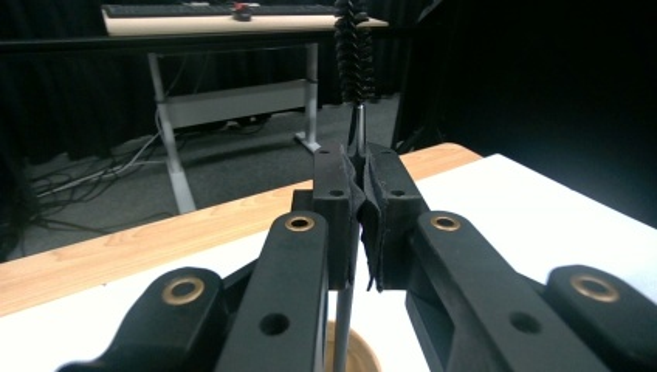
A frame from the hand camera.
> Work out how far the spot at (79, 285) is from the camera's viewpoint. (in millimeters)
About 331 mm from the camera.
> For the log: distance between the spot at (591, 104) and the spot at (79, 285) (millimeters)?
Straight line: 1082 mm.
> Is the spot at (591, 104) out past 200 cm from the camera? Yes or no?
No.
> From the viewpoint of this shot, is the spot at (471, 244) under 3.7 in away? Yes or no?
Yes.
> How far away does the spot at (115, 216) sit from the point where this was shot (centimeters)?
I'd say 139.8 cm.
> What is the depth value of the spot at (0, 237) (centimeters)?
114.7 cm from the camera.
